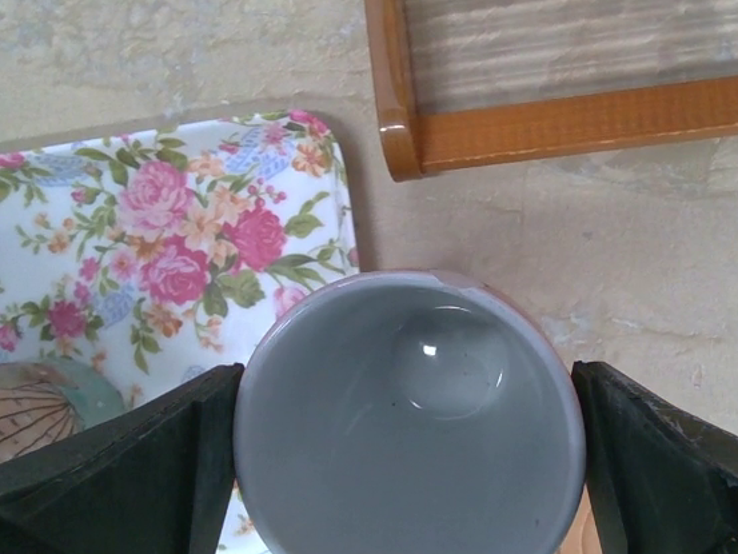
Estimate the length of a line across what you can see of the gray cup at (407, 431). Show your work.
Real size ≈ 7.4 cm
Edges: (234, 431), (583, 431)
Apparent size = 583 − 234 = 349 px
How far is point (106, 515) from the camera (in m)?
0.082
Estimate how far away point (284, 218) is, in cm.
24.1
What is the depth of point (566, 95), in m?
0.230
